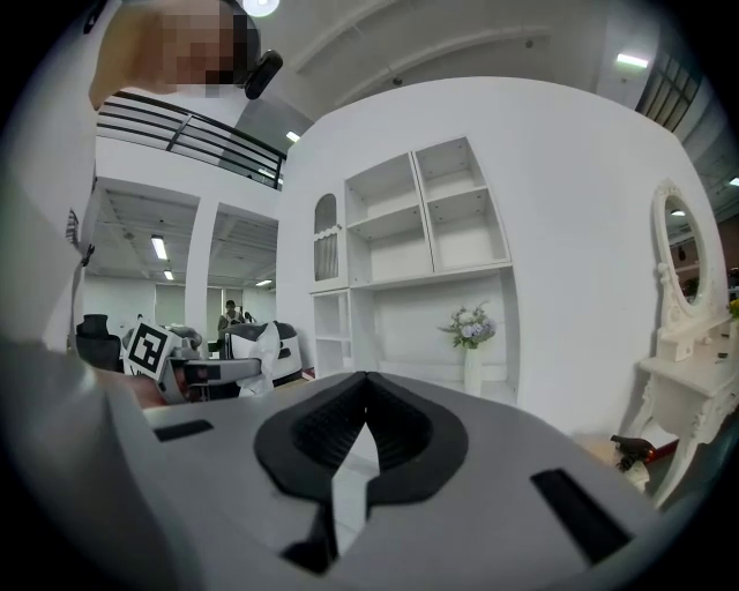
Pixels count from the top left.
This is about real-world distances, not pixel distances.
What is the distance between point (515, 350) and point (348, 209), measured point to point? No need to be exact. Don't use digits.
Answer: One thousand thirty-four millimetres.
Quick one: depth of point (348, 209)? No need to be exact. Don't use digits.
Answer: Nine hundred seventeen millimetres.
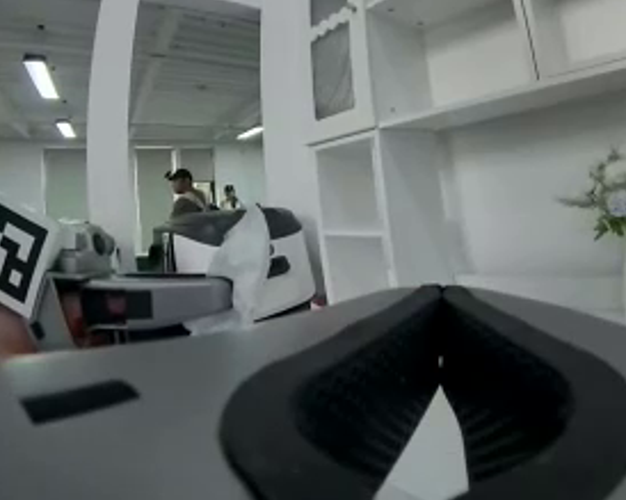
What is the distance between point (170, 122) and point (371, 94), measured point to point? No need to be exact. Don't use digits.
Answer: Five thousand four hundred seventy-one millimetres.
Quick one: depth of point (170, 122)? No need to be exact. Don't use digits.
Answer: Five thousand four hundred fifteen millimetres.
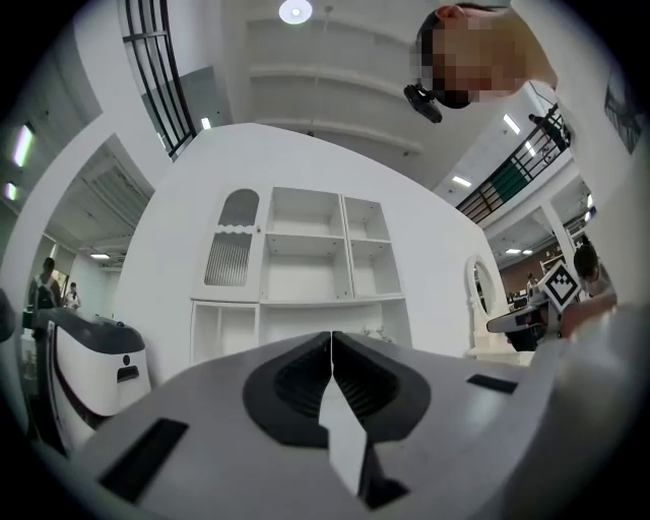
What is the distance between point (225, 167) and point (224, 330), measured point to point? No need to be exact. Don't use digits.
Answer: One thousand four hundred thirty-eight millimetres.
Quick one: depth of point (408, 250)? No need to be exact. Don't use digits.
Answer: One thousand one hundred thirty-nine millimetres.
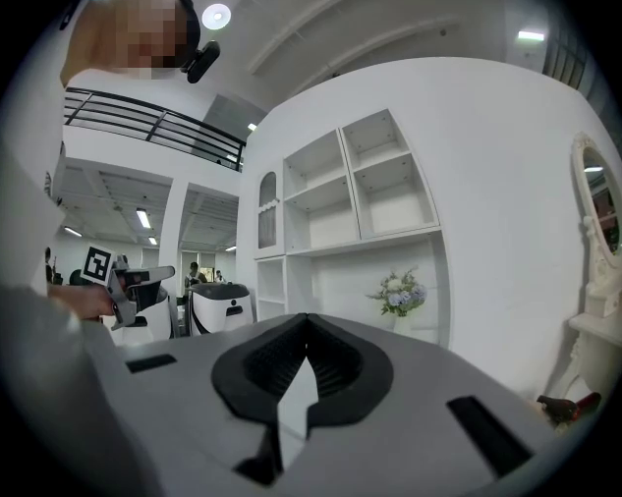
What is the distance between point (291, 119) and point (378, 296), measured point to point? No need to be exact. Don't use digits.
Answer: One thousand nine hundred seventy-eight millimetres.
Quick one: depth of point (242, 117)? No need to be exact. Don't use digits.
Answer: Three thousand three hundred twenty-nine millimetres.
